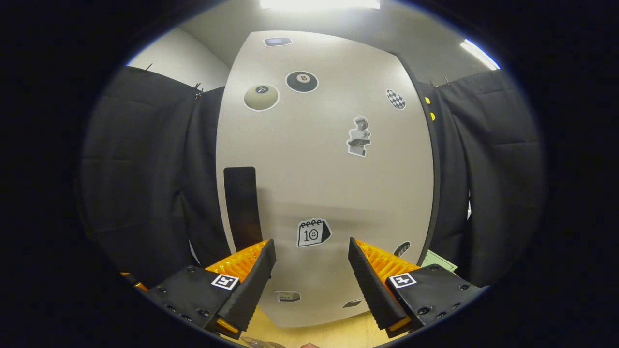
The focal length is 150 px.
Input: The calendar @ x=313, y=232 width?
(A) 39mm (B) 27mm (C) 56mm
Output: (A)
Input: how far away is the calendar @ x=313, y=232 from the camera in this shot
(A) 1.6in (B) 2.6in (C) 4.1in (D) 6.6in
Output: (D)
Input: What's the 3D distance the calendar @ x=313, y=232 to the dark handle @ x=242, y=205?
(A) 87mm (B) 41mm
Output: (A)
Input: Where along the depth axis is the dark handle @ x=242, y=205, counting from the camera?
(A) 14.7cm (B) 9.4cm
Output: (A)
